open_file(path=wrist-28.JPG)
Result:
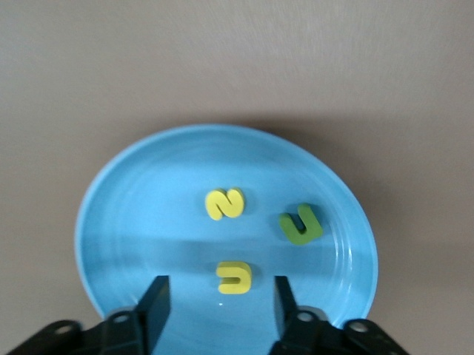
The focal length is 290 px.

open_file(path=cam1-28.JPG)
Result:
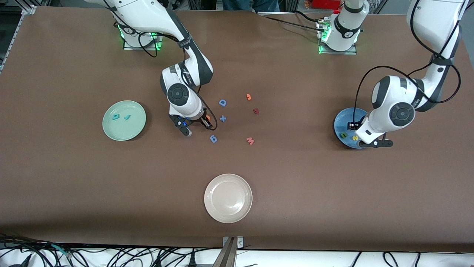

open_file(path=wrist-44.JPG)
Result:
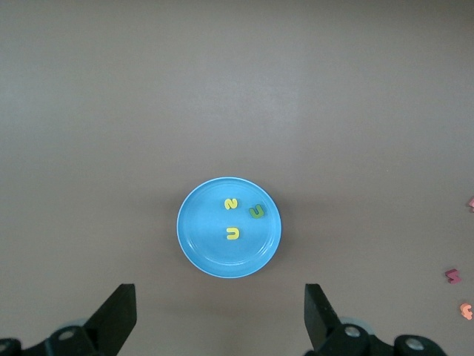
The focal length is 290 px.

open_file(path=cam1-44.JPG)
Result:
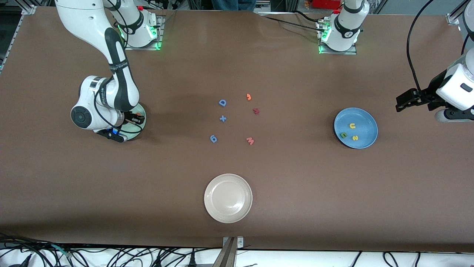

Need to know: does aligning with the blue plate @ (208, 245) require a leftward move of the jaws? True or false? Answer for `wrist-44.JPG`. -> True.
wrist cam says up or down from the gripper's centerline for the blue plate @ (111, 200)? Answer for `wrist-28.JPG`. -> To aim directly at the blue plate @ (111, 200), the end effector must shift, in its own camera frame, up.
